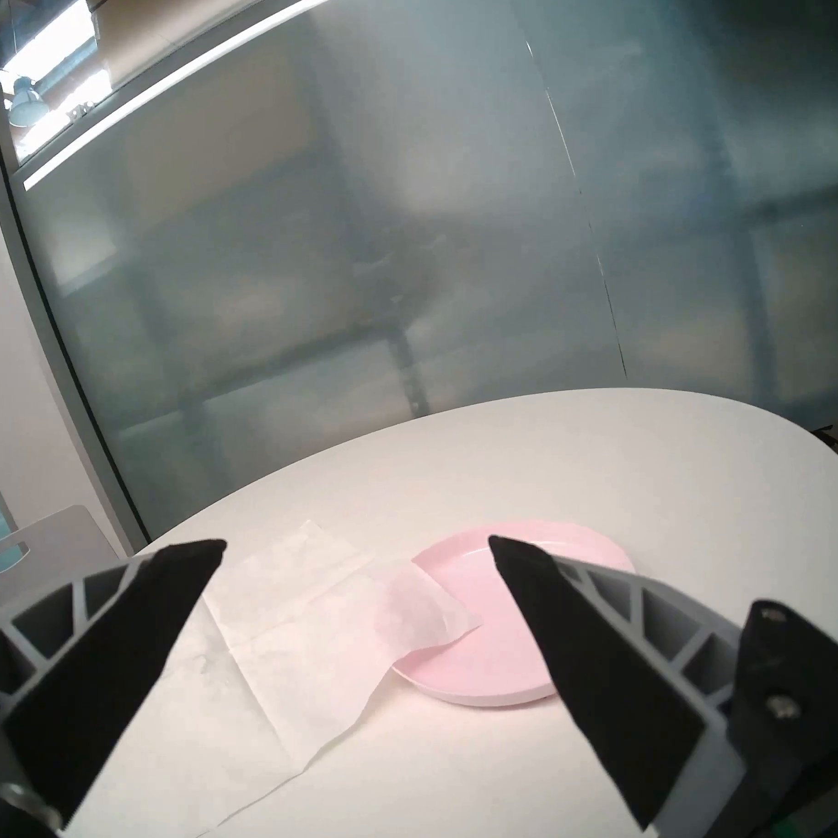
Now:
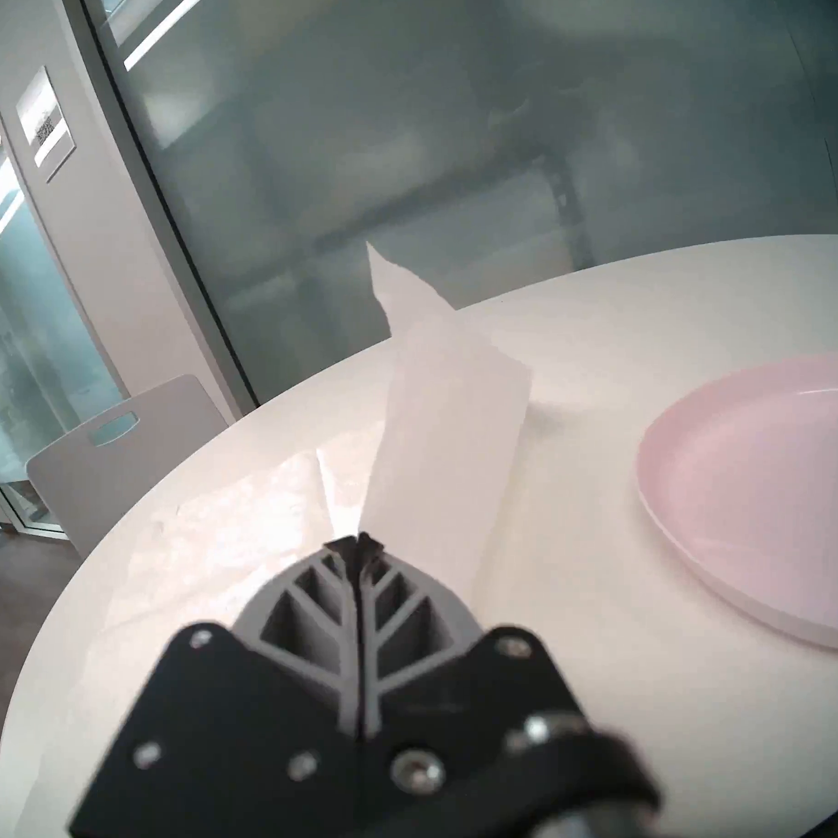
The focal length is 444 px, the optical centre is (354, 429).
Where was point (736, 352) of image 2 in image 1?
[477, 509]
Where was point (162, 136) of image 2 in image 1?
[63, 285]
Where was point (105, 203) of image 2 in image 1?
[4, 337]
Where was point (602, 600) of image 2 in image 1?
[357, 677]
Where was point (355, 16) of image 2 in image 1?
[237, 209]
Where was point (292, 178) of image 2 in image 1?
[182, 334]
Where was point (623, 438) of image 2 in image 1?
[393, 576]
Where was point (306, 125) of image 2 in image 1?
[195, 293]
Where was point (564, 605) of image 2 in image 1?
[338, 682]
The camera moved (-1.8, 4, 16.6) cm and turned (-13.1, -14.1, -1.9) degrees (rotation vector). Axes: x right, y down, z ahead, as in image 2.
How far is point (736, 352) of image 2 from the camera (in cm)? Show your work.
In image 1: (477, 509)
Lens distortion: too large to triangulate
Estimated depth ≈ 26.9 cm
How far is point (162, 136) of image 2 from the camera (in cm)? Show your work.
In image 1: (63, 285)
Lens distortion: too large to triangulate
Estimated depth ≈ 103.0 cm
